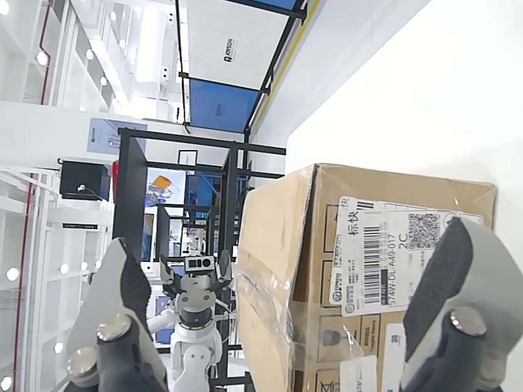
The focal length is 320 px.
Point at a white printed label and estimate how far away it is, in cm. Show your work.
Position in the image: (389, 246)
Edges: (397, 310), (411, 206)
Span in pixels = sqrt((411 - 397)^2 + (310 - 206)^2) = 105 px
True span ≈ 7.4 cm
Depth = focal length * true span / span in pixels = 320 * 7.4 / 105 = 22.6 cm
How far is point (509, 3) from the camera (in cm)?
25.1
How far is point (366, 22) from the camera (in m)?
1.628
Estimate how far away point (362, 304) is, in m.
0.214
